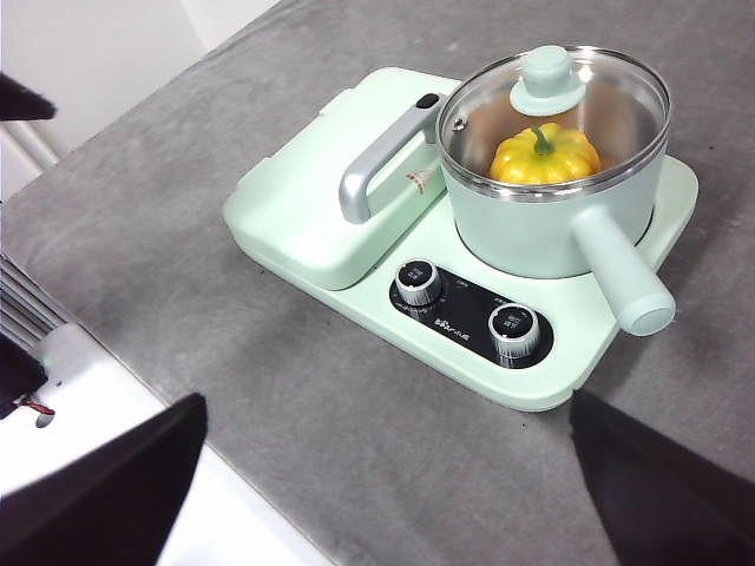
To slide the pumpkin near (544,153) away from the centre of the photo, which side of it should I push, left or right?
left
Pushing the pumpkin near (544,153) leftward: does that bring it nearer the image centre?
yes
